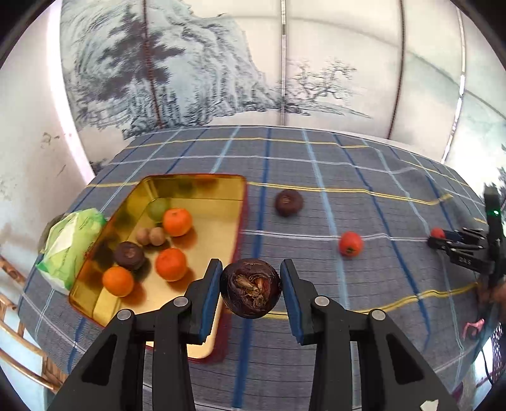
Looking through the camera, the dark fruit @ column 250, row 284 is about 3.9 inches away.
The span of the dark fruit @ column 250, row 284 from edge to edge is 1.4 inches.
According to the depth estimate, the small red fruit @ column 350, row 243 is 8.3 inches from the camera.
